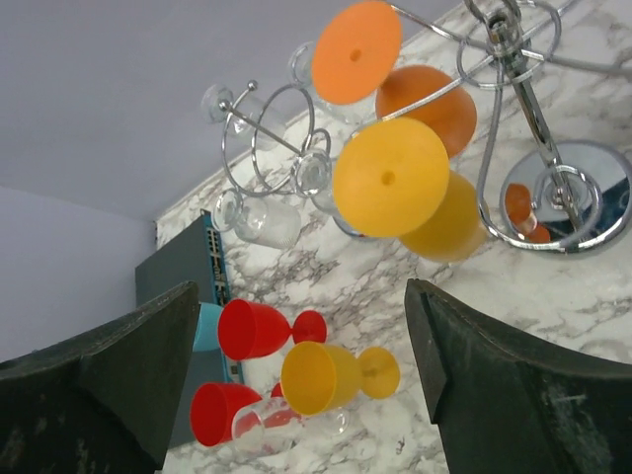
If the camera pans left, does the rack at [578, 180] leave the frame later or earlier than whatever is at the centre right now?
earlier
In which direction, right or left, would the rack at [578, 180] travel across the frame if it were brought toward the middle?
left
